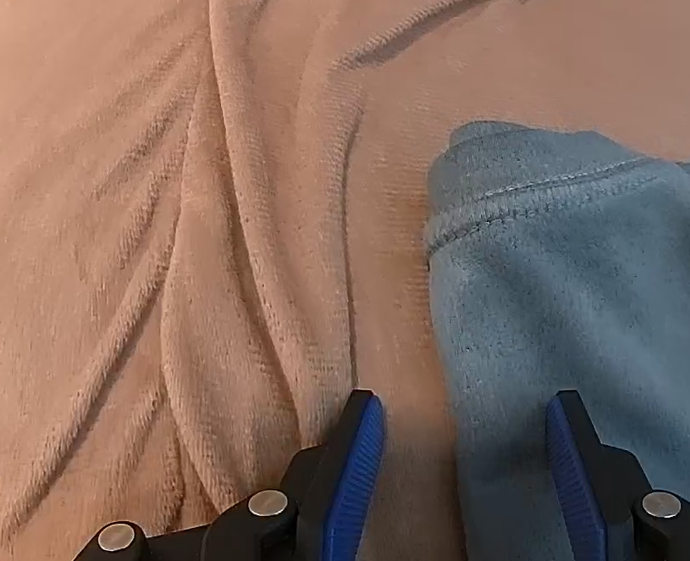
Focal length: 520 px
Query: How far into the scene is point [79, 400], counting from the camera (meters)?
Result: 0.105 m
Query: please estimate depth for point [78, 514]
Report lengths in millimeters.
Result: 96 mm
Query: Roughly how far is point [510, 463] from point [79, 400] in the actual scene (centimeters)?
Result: 9.7 cm
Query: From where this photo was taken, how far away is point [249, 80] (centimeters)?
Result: 14.1 cm
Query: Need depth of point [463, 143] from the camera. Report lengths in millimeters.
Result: 126 mm
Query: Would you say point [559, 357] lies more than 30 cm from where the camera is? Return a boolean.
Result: false
